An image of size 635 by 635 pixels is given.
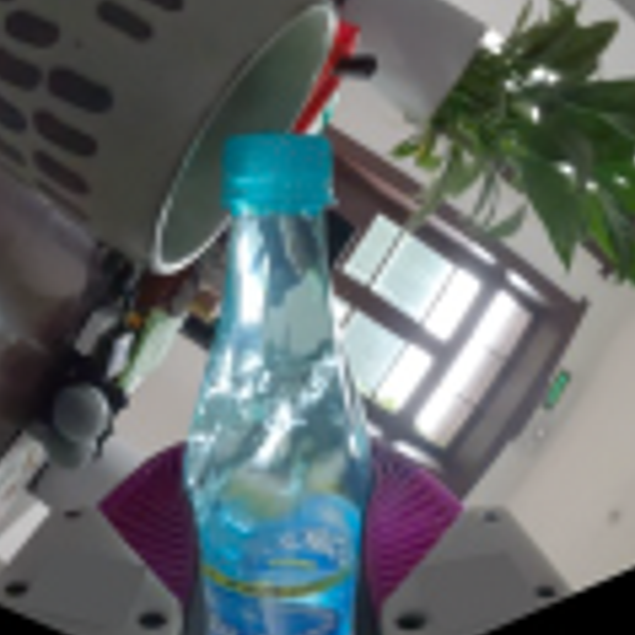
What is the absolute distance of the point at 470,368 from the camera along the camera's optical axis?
3724mm

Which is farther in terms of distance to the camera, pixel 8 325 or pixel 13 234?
pixel 8 325

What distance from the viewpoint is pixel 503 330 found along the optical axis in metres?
3.686

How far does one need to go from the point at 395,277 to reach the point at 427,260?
290 mm

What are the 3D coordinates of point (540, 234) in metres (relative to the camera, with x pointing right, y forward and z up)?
(1.754, 3.336, 0.591)

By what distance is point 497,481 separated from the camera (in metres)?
3.532

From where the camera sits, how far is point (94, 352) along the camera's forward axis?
370 millimetres

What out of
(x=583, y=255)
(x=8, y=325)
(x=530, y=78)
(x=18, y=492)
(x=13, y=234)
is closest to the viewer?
(x=13, y=234)

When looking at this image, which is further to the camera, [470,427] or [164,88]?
[470,427]

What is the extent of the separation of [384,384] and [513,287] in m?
1.306

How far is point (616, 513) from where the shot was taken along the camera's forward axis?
2318 mm

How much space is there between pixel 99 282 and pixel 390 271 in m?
3.422

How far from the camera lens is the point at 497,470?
138.65 inches

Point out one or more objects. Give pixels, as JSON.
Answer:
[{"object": "leafy green plant", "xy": [578, 126]}, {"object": "clear plastic bottle", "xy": [277, 406]}]

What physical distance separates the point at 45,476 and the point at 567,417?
379.7 cm

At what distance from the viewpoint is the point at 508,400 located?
352.9cm

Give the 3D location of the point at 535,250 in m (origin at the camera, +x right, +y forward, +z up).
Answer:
(1.702, 3.352, 0.468)

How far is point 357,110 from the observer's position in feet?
10.560
